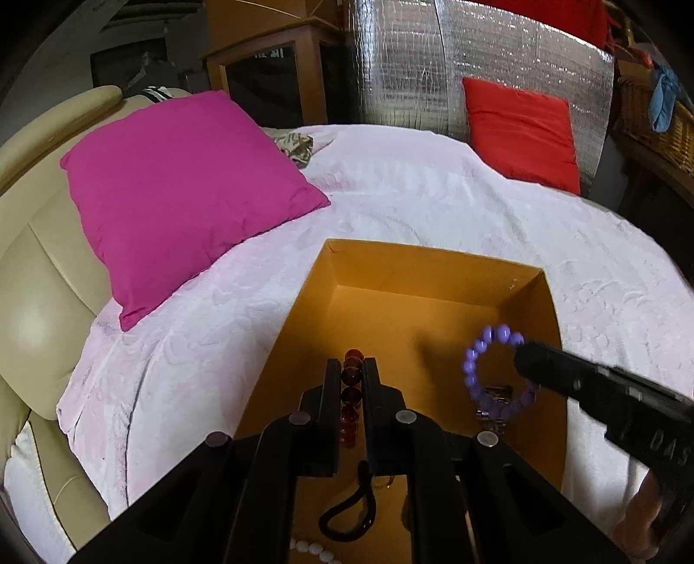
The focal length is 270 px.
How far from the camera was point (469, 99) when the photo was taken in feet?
2.039

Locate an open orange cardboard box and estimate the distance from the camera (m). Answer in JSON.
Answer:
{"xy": [434, 265], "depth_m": 0.222}

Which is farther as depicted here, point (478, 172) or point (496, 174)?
point (496, 174)

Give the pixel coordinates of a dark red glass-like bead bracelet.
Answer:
(350, 395)

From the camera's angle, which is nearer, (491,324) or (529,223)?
(491,324)

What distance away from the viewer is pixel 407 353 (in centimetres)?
21.8

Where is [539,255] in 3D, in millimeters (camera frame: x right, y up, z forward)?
(267, 60, 296)

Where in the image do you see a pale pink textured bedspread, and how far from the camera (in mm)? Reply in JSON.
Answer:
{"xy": [434, 195], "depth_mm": 440}

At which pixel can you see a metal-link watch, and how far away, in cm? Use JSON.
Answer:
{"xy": [499, 394], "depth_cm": 16.2}

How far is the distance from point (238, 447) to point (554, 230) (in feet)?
1.643

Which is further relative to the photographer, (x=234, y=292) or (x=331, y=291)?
(x=234, y=292)

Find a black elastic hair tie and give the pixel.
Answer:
(351, 508)

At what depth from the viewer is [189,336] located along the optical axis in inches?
10.32

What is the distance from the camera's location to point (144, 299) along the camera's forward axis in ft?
0.922

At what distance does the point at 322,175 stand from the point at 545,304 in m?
0.473

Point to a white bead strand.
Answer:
(312, 549)

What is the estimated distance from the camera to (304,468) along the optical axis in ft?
0.219

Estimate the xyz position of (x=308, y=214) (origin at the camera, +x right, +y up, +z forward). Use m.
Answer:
(-0.062, 0.137, 0.418)

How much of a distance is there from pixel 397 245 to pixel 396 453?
0.581 feet

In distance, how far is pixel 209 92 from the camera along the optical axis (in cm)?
36.7

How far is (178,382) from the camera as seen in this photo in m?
0.223

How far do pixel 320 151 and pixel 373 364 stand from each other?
0.525 meters

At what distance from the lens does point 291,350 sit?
0.193 metres
